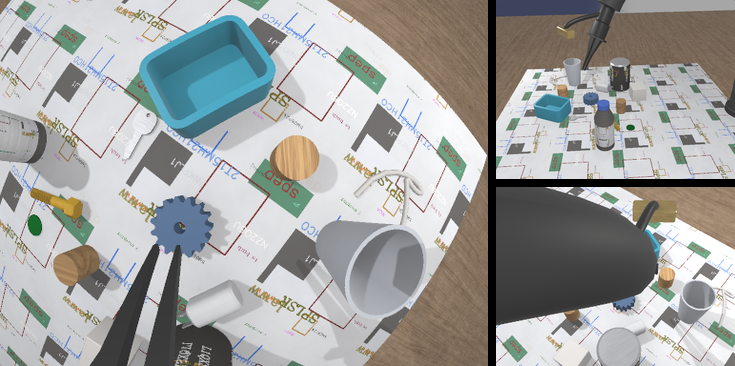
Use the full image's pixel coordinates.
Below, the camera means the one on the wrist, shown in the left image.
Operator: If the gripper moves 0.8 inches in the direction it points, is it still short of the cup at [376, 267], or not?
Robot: Yes.
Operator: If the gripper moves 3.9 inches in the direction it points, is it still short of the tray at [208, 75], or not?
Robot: Yes.
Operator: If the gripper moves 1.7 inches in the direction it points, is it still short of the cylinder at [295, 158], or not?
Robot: Yes.
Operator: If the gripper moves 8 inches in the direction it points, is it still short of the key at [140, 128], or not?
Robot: No.
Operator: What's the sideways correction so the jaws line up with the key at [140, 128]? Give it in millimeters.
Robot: Left: 64 millimeters.
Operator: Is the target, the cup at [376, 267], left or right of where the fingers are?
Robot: Right.
